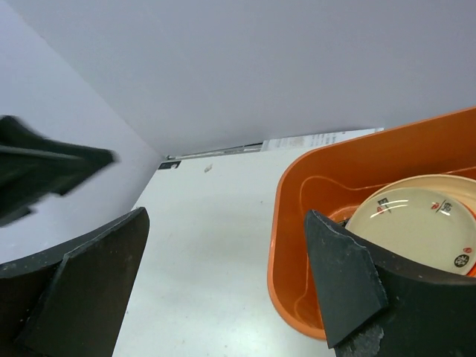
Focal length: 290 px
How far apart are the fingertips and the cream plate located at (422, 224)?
34.2 centimeters
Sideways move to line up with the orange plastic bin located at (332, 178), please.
right: 16.3 centimeters
